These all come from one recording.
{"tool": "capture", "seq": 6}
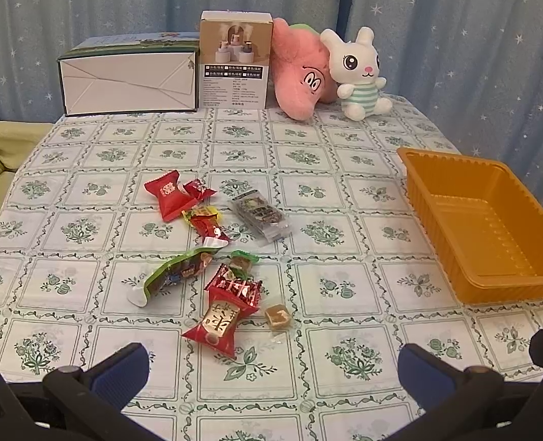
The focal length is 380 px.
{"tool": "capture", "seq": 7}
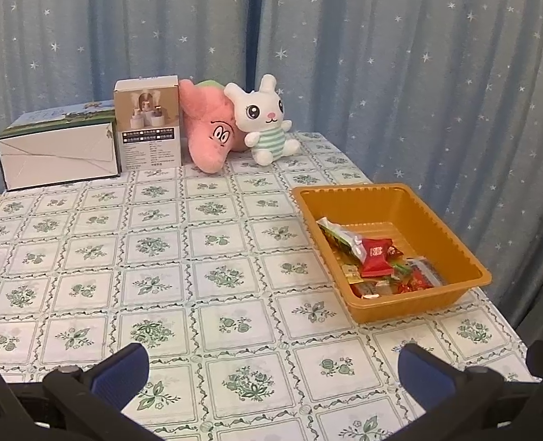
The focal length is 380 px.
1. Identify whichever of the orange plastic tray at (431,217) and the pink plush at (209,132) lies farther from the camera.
pink plush
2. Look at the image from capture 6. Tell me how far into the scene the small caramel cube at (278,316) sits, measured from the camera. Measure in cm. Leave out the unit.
35.3
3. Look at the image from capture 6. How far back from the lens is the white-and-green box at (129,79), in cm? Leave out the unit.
64.5
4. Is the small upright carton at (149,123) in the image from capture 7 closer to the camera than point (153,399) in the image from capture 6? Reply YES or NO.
NO
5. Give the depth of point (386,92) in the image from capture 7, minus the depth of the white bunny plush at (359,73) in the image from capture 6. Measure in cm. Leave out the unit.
33.2
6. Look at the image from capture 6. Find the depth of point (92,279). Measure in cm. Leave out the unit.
37.4
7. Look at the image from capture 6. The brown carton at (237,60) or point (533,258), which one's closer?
point (533,258)
